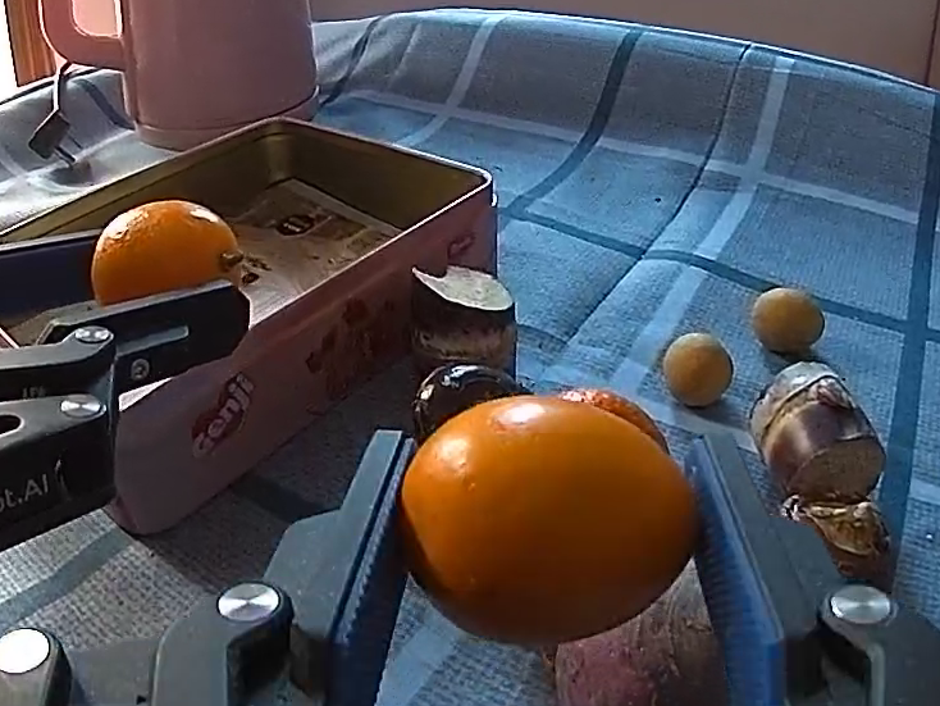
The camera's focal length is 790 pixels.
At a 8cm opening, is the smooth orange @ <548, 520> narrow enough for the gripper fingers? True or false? true
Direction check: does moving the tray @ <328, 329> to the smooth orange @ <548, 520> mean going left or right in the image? right
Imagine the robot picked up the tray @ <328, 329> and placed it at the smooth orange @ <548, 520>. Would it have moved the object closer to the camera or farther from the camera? closer
